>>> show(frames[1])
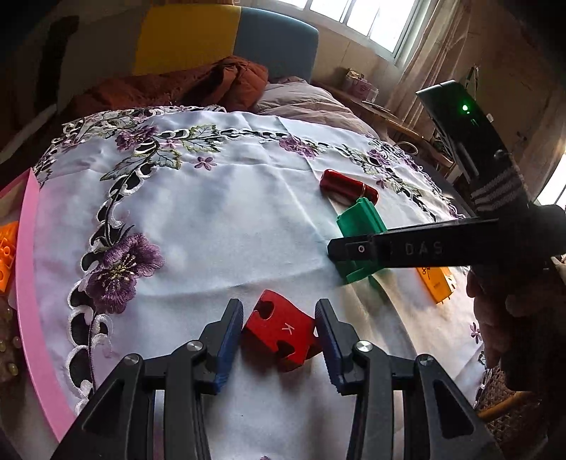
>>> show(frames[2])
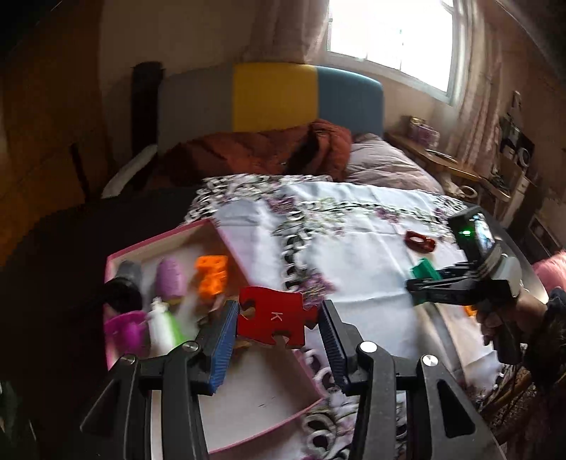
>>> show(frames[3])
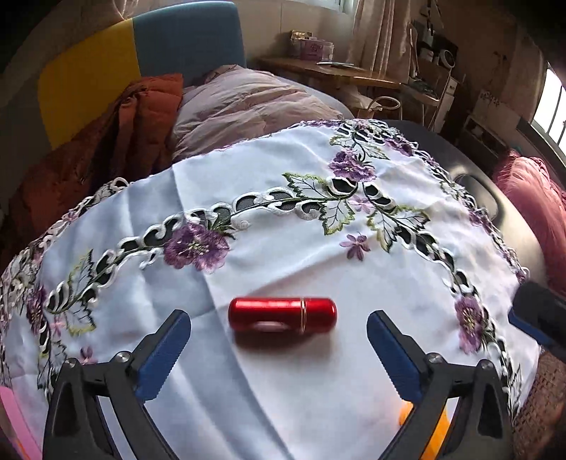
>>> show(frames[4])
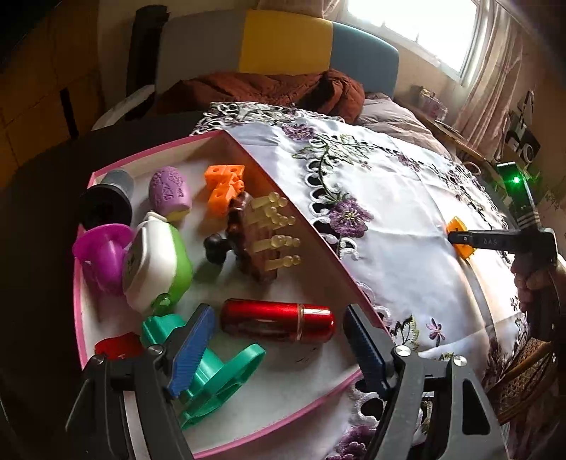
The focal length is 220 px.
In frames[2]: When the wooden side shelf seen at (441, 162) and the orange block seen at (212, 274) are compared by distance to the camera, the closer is the orange block.
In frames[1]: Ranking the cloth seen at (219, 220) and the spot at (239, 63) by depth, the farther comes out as the spot at (239, 63).
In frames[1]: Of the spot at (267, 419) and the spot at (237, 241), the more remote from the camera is the spot at (237, 241).
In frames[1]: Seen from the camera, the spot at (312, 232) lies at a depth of 187 millimeters.
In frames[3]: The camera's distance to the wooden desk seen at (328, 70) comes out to 585 millimeters.
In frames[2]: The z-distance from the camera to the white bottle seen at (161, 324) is 175 millimeters.
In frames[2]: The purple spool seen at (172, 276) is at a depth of 247 millimeters.
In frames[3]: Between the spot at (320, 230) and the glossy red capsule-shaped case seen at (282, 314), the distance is 93 millimeters.
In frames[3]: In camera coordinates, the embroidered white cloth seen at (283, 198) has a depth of 217 millimeters.
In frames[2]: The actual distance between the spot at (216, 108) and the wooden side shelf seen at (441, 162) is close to 1114 millimeters.
